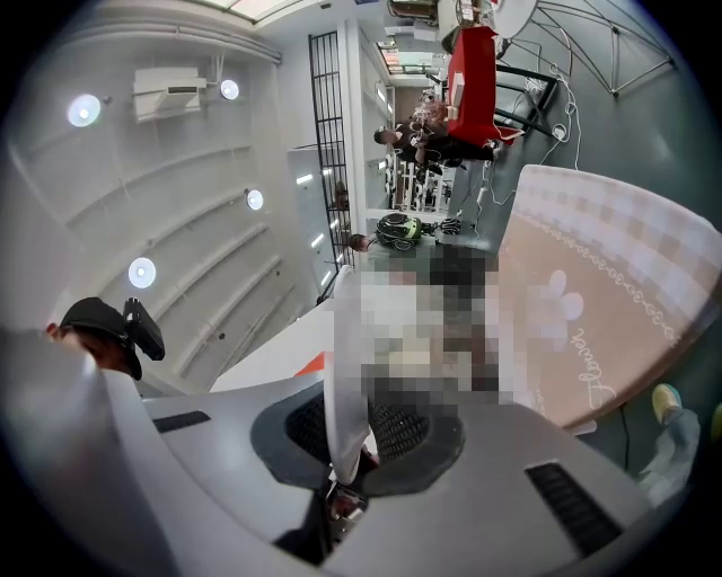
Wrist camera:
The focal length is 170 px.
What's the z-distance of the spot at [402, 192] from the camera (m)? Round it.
4.33 m

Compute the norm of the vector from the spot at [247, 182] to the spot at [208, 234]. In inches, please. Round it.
82 in

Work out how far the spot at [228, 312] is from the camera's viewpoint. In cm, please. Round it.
460 cm

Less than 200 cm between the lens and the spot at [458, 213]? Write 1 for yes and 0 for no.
0

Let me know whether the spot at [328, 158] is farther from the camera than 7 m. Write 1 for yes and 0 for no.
0

